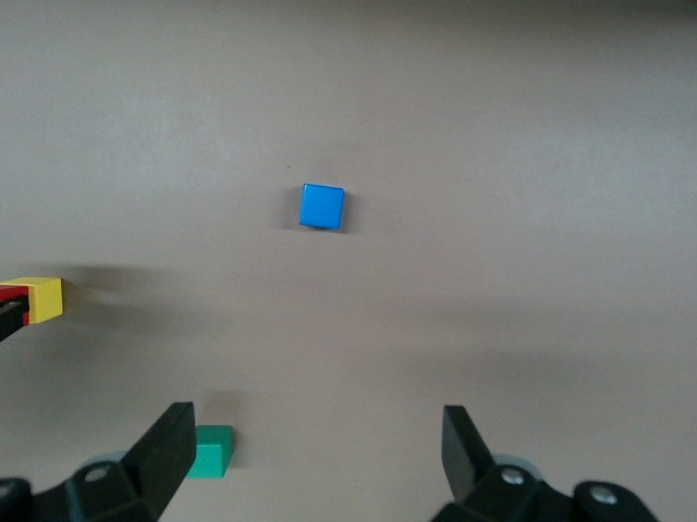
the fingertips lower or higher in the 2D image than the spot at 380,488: Higher
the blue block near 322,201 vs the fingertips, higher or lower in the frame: Higher
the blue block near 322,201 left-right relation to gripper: Left
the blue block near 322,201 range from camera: 50.9 cm
